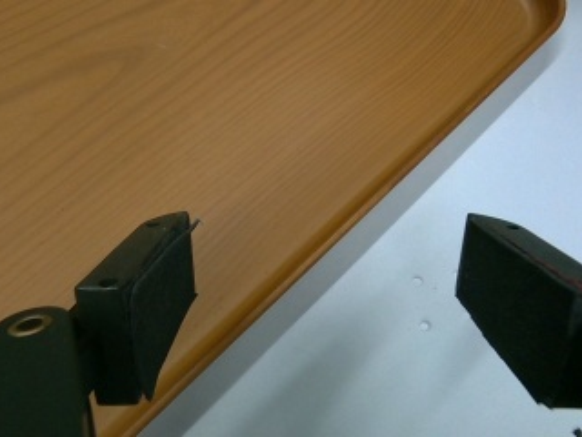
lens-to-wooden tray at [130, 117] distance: 16.0 centimeters.
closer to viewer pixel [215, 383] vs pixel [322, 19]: Pixel [215, 383].
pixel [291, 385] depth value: 12.6 centimeters.
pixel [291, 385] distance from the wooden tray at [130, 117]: 12.0 centimeters.
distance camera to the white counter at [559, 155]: 16.4 centimeters.
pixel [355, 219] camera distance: 13.9 centimeters.
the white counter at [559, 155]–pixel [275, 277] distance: 12.9 centimeters.
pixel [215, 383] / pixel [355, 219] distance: 7.1 centimeters.
